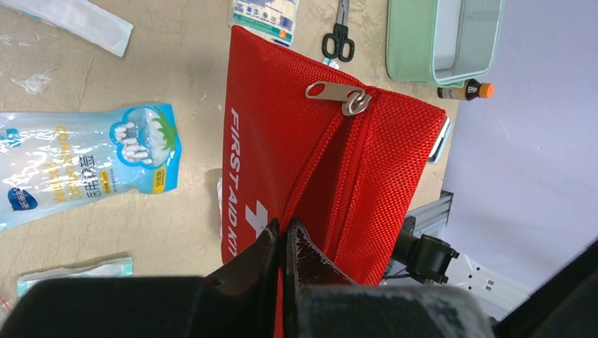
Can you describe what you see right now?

My black gripper is at a red fabric pouch with a zipper, above a light brown surface with scissors, plastic packets and a pale green container around it.

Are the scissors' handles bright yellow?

No, the scissors' handles are black.

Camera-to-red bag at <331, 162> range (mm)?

116 mm

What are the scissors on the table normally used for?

Scissors are normally used for cutting things such as paper, tape or bandages.

